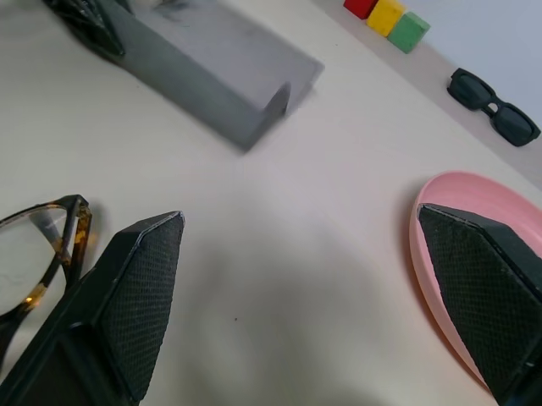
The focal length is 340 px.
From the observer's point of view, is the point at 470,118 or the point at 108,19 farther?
the point at 470,118

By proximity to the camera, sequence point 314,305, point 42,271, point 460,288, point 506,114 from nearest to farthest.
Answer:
point 460,288, point 42,271, point 314,305, point 506,114

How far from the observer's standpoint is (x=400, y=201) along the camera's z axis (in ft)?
0.84

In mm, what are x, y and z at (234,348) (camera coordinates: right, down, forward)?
(-14, 62, 143)

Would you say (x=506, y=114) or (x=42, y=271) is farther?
(x=506, y=114)

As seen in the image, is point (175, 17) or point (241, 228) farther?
point (175, 17)

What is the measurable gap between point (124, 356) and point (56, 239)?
10.2 centimetres

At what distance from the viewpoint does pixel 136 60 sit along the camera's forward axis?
8.55 inches

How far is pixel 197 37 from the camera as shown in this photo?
287 mm

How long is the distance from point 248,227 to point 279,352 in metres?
0.07

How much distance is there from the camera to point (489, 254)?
69mm

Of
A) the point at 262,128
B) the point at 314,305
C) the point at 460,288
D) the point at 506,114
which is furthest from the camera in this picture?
the point at 506,114

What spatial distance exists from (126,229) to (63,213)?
92 millimetres

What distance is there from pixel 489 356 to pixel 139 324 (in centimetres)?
7.4

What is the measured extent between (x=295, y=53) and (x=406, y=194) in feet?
0.60

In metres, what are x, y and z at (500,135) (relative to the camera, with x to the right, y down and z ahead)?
(0.321, -0.092, 0.455)

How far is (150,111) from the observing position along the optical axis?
0.21 meters

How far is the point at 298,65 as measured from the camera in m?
0.33

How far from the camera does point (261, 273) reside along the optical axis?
17.1 cm

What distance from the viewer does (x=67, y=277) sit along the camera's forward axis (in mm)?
135

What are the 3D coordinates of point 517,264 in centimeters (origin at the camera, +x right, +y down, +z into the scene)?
(4.8, 1.2, 6.3)

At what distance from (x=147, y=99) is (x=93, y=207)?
3.68 inches

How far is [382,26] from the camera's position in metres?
0.48
